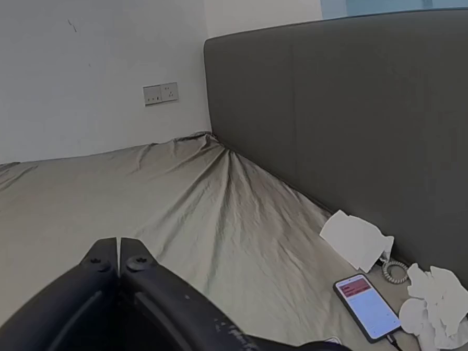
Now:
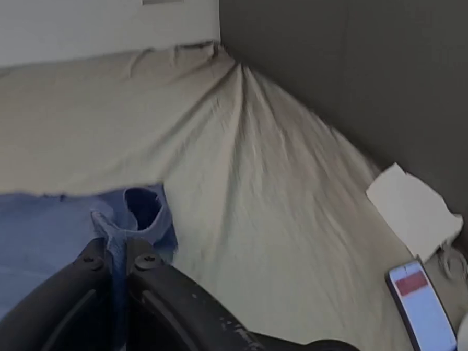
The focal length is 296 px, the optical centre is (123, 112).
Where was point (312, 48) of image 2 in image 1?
[276, 134]
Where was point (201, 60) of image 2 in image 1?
[196, 150]
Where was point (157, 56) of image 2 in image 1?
[160, 149]
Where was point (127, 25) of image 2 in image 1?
[133, 124]
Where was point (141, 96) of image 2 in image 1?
[149, 183]
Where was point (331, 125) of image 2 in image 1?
[296, 189]
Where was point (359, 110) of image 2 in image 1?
[312, 176]
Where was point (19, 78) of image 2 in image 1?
[46, 171]
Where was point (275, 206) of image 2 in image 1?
[248, 250]
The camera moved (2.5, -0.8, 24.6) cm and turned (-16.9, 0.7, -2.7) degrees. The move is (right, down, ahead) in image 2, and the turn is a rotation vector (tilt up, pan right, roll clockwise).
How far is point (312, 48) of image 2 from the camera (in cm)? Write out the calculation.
Match in image 1: (276, 134)
Lens distortion: too large to triangulate
Depth by eye ≈ 61.8 cm
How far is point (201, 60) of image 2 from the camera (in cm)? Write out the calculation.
Match in image 1: (196, 150)
Lens distortion: small
With the camera's turn undone = (196, 150) rotated by (16.9, -0.7, 2.7) degrees = (193, 65)
Disparity in x = 193 − 201 = -8 px, too small to triangulate
Depth by eye ≈ 107.7 cm
